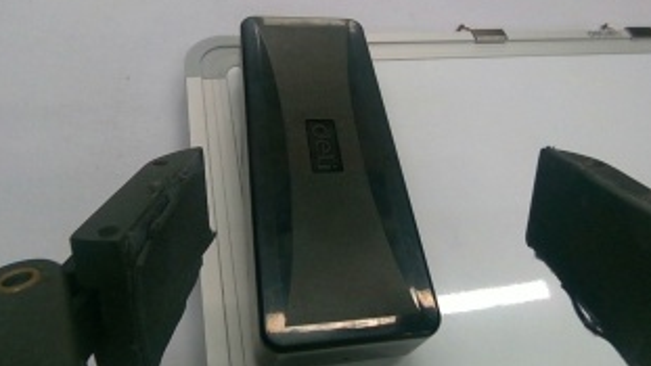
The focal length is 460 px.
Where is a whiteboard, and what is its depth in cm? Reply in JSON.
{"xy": [557, 107], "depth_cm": 22.0}
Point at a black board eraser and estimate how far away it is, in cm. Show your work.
Position in the image: (329, 178)
Edge pixels: (250, 186), (400, 174)
Apparent size = sqrt((400 - 250)^2 + (186 - 174)^2) = 150 px
True size: about 4.8 cm
Distance = focal length * true size / apparent size = 460 * 4.8 / 150 = 14.7 cm
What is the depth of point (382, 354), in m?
0.134
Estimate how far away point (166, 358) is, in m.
0.140
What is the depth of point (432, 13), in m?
0.258
